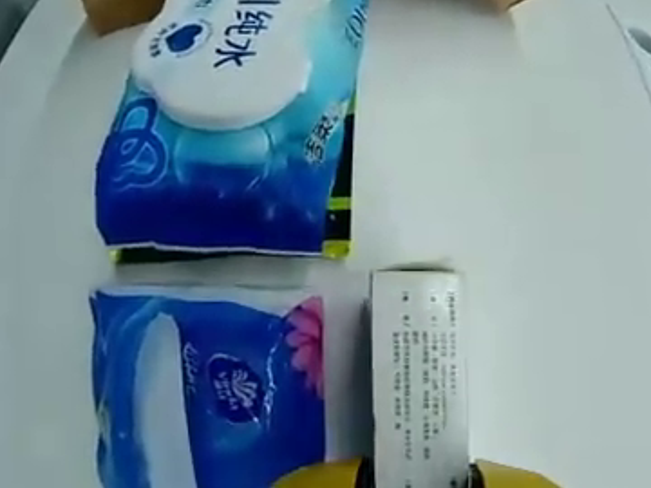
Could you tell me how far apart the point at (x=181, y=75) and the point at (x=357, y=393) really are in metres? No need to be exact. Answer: Going straight from the point at (x=181, y=75) to the point at (x=357, y=393) covers 0.14 metres.
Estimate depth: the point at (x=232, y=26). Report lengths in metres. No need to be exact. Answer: The z-distance from the camera to the point at (x=232, y=26) is 0.12 metres.
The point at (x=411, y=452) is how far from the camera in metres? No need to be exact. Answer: From the lens, the point at (x=411, y=452) is about 0.09 metres away.
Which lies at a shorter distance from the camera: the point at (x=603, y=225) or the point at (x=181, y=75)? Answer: Of the point at (x=603, y=225) and the point at (x=181, y=75), the shallower in depth is the point at (x=181, y=75).
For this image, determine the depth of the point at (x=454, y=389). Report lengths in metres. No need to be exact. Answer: From the viewpoint of this photo, the point at (x=454, y=389) is 0.09 metres away.
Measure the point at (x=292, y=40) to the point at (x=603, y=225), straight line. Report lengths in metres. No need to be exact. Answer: The point at (x=603, y=225) lies at a distance from the point at (x=292, y=40) of about 0.19 metres.
